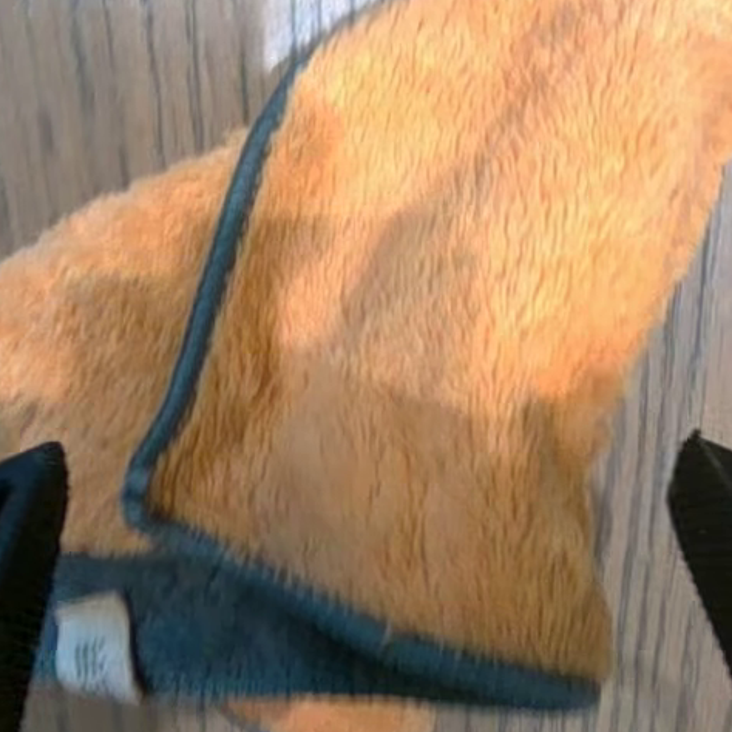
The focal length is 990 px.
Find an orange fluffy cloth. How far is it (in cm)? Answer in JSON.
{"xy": [315, 338], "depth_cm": 16.3}
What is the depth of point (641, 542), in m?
0.222
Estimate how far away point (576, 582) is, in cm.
15.0
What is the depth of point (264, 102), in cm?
18.4
